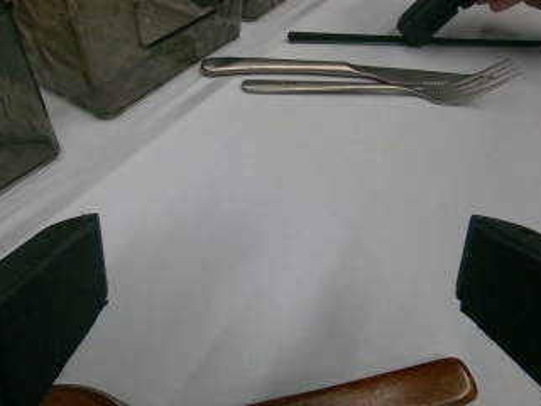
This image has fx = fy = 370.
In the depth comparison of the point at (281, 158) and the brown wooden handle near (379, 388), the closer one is the brown wooden handle near (379, 388).
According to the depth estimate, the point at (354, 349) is 6 in from the camera.
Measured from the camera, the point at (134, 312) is 6 in away.
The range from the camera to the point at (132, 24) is 8 in.
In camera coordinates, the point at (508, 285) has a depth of 3 in.
